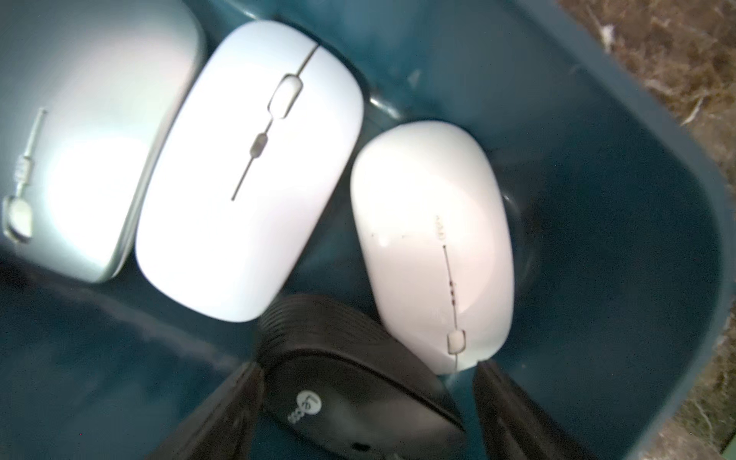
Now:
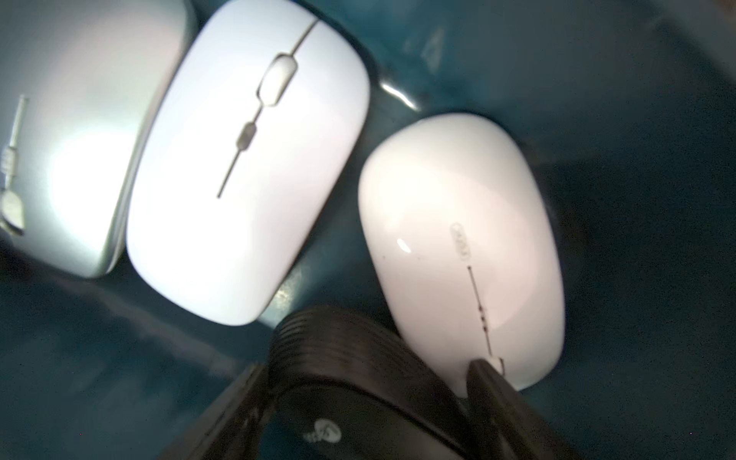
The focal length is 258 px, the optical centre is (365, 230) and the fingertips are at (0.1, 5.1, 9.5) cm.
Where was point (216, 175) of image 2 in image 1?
[229, 180]
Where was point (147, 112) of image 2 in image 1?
[161, 126]
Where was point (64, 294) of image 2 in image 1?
[66, 302]
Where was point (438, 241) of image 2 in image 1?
[419, 224]
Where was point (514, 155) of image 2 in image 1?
[477, 158]
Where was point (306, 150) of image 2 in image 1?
[310, 157]
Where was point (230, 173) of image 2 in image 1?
[243, 178]
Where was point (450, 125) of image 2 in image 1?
[430, 134]
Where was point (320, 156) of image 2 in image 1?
[323, 161]
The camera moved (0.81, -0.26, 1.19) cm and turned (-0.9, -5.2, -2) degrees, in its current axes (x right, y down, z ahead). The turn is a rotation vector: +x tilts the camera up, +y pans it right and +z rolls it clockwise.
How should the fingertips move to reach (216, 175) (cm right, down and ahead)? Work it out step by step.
Match in image 1: (229, 180)
Lens distortion: small
With the camera's turn undone = (229, 180) rotated by (0.9, 5.2, 2) degrees = (259, 174)
Parallax in x = 259 - 216 = 43 px
Pixels from centre = 259 - 365 = -106 px
Depth = (focal length × move right - pixels from centre × move ahead) / parallax = (258 × 0.81 - (-106) × 1.19) / 43 = (208.98 - (-126.14)) / 43 = 335.12 / 43 = 7.8 cm
Right of the camera = (x - centre x) × depth / focal length = (216 - 365) × 7.8 / 258 = -4.5 cm
Down from the camera = (y - centre y) × depth / focal length = (175 - 230) × 7.8 / 258 = -1.7 cm
Offset = (right, down, depth) - fingertips = (-4.5, -1.7, 7.8) - (0.1, 5.1, 9.5) = (-4.6, -6.8, -1.7) cm
Between the fingers? no
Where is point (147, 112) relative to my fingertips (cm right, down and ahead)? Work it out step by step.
Match in image 1: (161, 126)
Lens distortion: small
With the camera's turn undone = (161, 126) rotated by (0.9, 5.2, 2) degrees = (199, 122)
Parallax in x = 199 - 147 = 52 px
Pixels from centre = 199 - 365 = -166 px
Depth = (focal length × move right - pixels from centre × move ahead) / parallax = (258 × 0.81 - (-166) × 1.19) / 52 = (208.98 - (-197.54)) / 52 = 406.52 / 52 = 7.8 cm
Right of the camera ≈ -6.6 cm
Down from the camera ≈ -3.4 cm
Offset = (right, down, depth) - fingertips = (-6.6, -3.4, 7.8) - (0.1, 5.1, 9.5) = (-6.7, -8.5, -1.7) cm
Between the fingers? no
